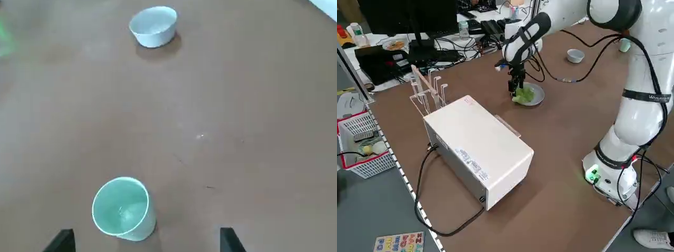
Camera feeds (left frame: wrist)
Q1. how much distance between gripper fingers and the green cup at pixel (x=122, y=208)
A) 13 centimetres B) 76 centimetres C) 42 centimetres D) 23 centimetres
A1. D) 23 centimetres

